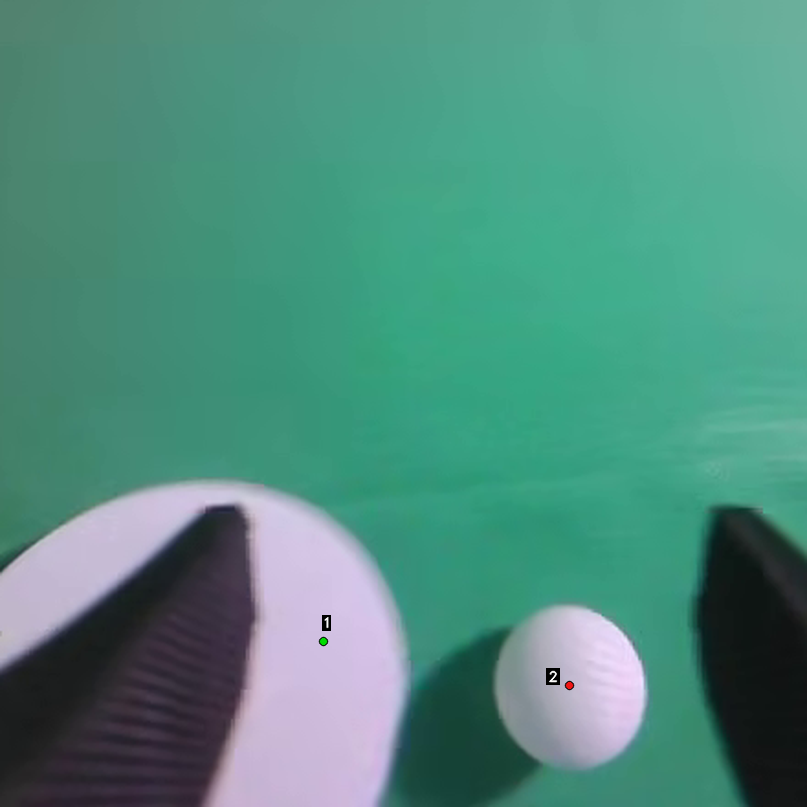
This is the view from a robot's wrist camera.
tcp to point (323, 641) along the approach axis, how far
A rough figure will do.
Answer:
About 10 cm.
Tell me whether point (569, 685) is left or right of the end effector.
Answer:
Right.
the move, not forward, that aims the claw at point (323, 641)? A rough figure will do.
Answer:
Left by 4 cm, down by 9 cm.
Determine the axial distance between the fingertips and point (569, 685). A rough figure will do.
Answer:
About 8 cm.
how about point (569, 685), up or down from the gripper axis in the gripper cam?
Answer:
Down.
